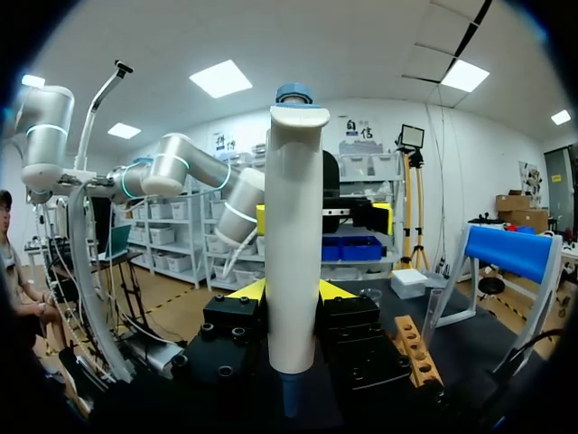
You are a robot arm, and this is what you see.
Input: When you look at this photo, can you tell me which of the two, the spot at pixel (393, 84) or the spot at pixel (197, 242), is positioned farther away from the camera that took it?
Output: the spot at pixel (197, 242)
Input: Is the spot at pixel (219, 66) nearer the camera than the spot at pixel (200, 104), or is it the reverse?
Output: the spot at pixel (219, 66)
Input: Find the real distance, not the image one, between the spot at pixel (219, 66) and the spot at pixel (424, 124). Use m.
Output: approx. 2.77 m
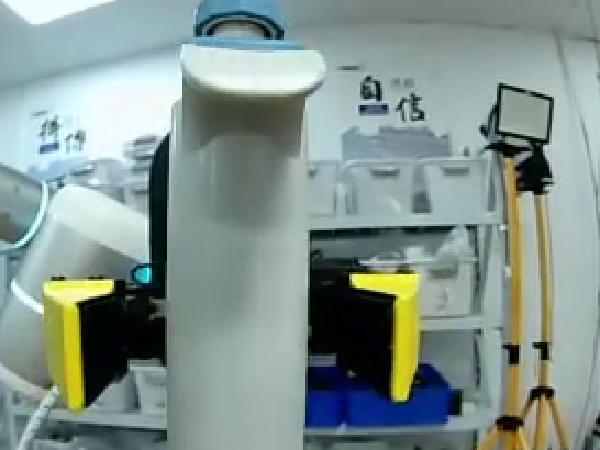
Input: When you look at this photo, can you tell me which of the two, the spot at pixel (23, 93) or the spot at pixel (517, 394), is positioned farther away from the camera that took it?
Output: the spot at pixel (23, 93)
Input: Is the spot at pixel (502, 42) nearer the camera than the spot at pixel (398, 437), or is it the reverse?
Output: the spot at pixel (398, 437)
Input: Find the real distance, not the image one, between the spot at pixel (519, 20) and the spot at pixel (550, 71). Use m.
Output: approx. 0.35 m
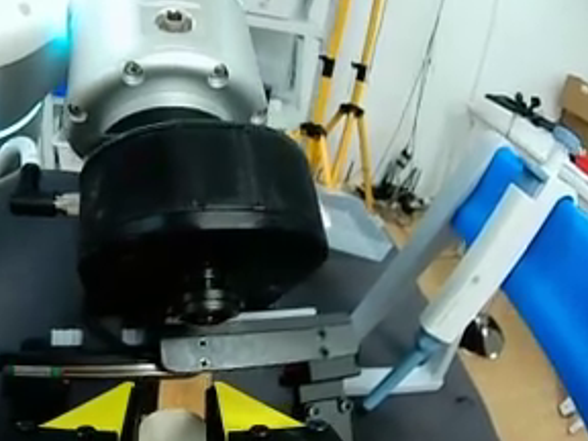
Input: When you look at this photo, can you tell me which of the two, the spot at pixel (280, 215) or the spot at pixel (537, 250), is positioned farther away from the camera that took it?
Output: the spot at pixel (537, 250)
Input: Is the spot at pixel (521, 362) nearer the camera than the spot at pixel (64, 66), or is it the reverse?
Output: the spot at pixel (64, 66)
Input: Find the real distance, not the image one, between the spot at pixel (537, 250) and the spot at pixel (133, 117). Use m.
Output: approx. 0.23 m
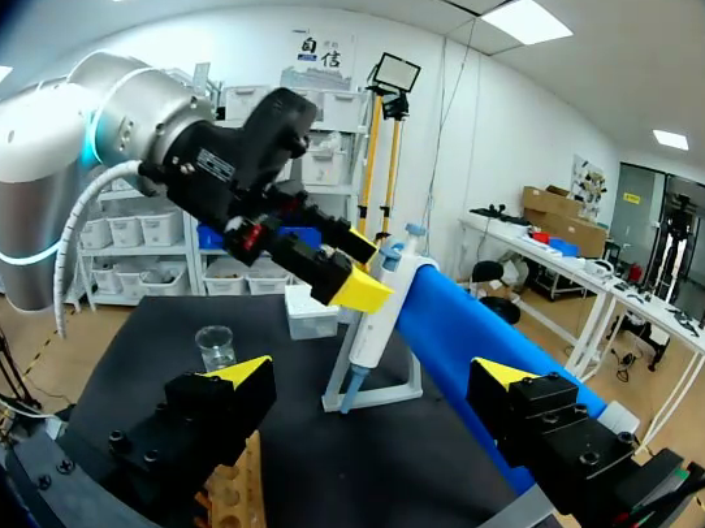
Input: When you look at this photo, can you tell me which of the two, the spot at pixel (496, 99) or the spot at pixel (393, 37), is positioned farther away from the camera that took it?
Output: the spot at pixel (496, 99)
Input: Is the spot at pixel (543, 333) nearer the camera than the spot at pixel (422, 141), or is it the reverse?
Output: the spot at pixel (543, 333)
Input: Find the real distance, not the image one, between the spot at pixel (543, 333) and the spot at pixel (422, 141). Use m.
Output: approx. 2.05 m
